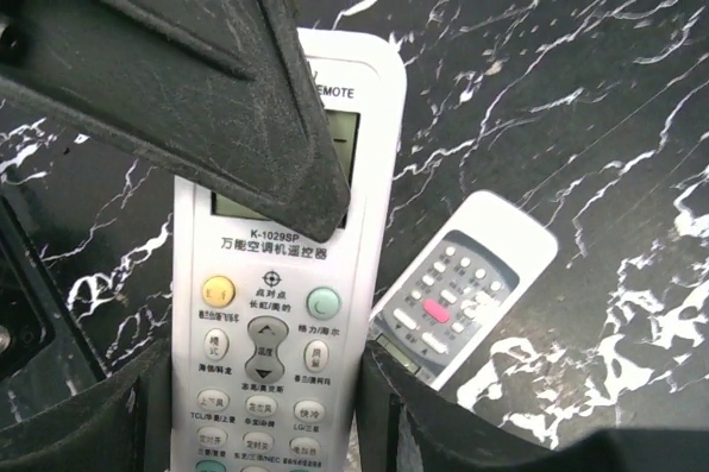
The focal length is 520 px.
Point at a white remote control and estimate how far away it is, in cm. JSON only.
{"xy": [273, 290], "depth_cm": 12.6}
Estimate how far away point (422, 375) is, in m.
0.27
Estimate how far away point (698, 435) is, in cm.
3.4
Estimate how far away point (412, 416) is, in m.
0.09
